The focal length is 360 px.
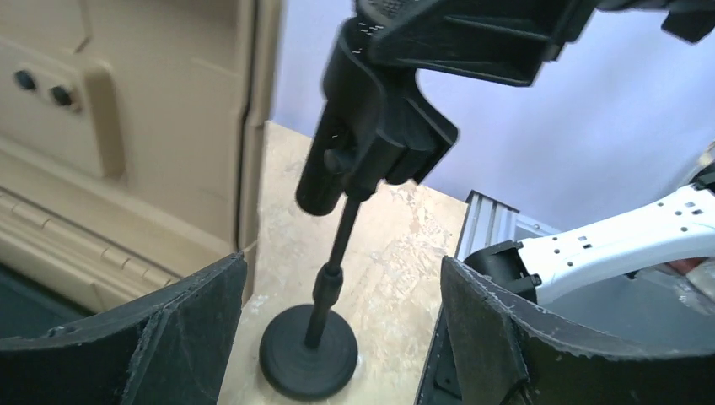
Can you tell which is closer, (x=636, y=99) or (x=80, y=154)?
(x=80, y=154)

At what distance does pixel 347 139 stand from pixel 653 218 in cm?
35.0

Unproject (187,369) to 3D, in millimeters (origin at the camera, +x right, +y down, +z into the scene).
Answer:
(-47, 44, 97)

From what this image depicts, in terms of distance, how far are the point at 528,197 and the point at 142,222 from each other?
64.4cm

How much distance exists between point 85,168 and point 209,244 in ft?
0.351

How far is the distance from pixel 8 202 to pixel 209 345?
0.309m

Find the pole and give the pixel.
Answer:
(335, 253)

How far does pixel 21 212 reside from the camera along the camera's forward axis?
29.2 cm

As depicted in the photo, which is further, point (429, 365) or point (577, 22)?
point (429, 365)

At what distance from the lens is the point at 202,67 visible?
208 mm

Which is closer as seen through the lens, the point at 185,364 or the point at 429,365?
the point at 185,364

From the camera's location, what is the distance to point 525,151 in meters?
0.649

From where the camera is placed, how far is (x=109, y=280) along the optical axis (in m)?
0.276

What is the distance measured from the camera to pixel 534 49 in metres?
0.171

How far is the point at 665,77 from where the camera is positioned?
0.518m

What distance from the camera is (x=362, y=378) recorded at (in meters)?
0.431

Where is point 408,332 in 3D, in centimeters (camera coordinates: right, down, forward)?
(6.1, 17.0, 48.7)

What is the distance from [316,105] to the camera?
2.437ft
